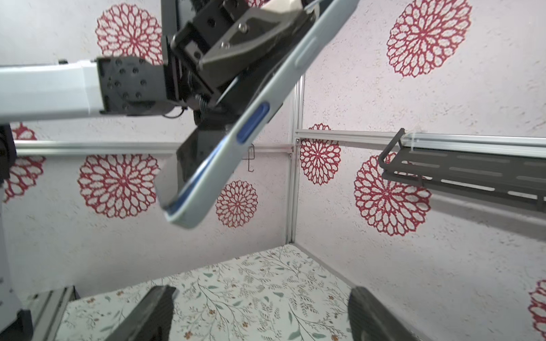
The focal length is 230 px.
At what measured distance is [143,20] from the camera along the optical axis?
610 millimetres

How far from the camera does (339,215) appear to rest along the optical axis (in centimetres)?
77.3

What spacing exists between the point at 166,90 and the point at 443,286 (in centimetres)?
66.8

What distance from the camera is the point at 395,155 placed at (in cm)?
59.7

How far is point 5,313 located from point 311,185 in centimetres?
79.5

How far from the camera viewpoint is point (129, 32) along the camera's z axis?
0.60m

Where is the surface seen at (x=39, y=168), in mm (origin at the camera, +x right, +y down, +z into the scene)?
(-581, -4, 536)

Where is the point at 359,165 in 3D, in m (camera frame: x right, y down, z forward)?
(0.260, -0.015, 0.705)

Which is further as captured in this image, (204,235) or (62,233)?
(204,235)

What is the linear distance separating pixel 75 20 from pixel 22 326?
2.013ft

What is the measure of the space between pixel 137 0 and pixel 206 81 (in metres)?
0.64

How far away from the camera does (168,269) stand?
2.435ft

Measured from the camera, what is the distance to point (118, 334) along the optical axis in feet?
0.21

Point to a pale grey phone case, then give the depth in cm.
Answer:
(291, 74), 10.5 cm

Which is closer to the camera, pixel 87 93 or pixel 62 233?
pixel 87 93

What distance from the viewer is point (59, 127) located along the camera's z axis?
0.54 metres

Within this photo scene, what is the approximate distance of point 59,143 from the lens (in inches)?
21.12

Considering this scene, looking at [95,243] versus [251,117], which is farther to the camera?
[95,243]
